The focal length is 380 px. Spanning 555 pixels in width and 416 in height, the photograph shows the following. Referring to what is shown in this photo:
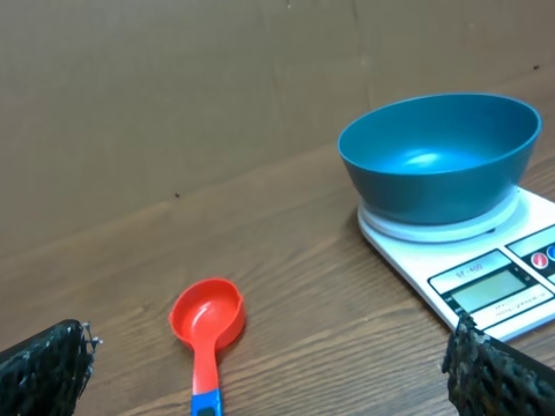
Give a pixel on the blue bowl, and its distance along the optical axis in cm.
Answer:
(441, 155), 40.9 cm

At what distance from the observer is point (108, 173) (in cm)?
57.1

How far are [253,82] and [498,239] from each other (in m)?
0.402

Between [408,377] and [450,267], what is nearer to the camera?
[408,377]

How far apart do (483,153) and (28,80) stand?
0.566 m

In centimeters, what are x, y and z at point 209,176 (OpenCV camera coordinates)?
(-11.1, -5.2, 61.4)

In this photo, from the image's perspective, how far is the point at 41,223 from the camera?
57.7cm

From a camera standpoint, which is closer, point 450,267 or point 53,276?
point 450,267

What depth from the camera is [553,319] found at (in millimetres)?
266

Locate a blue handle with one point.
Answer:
(206, 405)

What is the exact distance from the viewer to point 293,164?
0.597 metres

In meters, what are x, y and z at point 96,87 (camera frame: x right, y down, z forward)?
(-0.253, -0.169, 0.518)

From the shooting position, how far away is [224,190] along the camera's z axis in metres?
0.587

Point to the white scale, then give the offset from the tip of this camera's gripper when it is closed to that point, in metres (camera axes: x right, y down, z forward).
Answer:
(526, 262), offset (0.195, 0.009, 0.196)

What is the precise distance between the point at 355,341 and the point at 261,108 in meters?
0.405

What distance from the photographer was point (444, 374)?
252 mm

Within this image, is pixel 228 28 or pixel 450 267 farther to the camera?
pixel 228 28

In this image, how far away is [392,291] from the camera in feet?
1.068

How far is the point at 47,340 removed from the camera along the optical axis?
8.0cm

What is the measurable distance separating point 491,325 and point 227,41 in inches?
18.84
